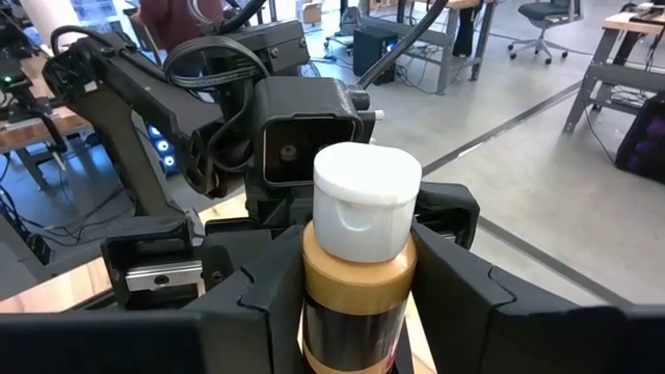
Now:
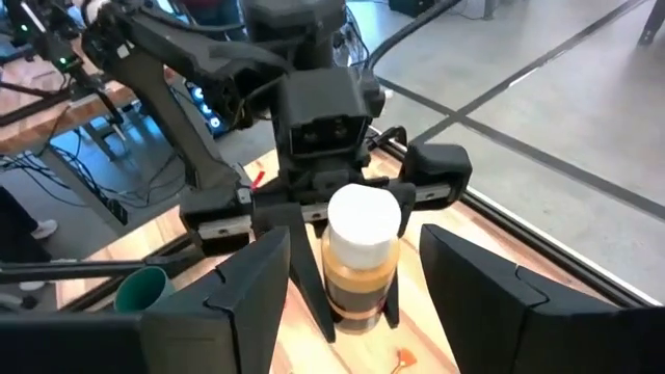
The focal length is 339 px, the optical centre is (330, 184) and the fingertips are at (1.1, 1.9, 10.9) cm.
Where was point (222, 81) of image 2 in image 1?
[191, 137]
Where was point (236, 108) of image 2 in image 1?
[206, 170]
